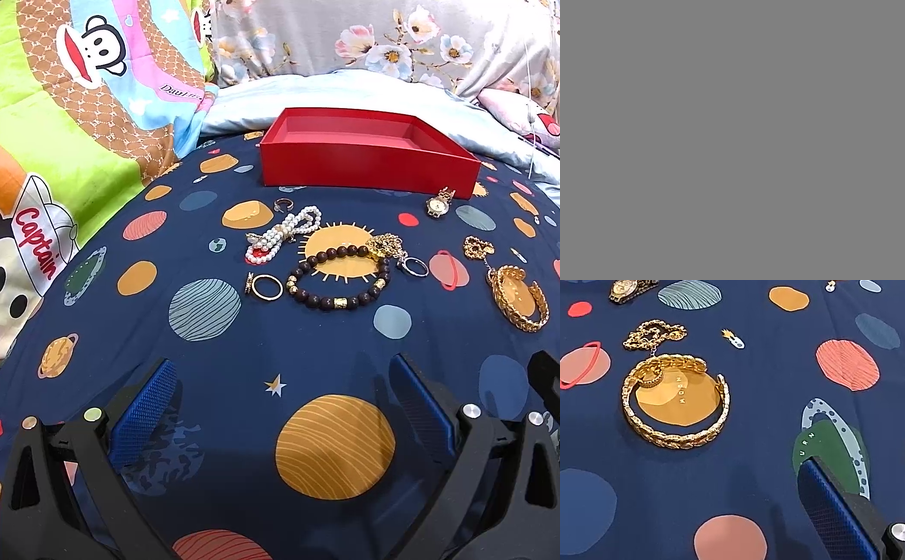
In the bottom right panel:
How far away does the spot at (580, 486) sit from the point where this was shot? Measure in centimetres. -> around 14.2cm
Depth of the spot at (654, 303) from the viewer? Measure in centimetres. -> around 23.6cm
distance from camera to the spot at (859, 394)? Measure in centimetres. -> around 19.8cm
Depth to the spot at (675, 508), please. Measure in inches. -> around 5.6in
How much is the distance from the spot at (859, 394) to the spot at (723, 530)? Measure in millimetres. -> around 118mm
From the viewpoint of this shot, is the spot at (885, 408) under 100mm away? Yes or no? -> no
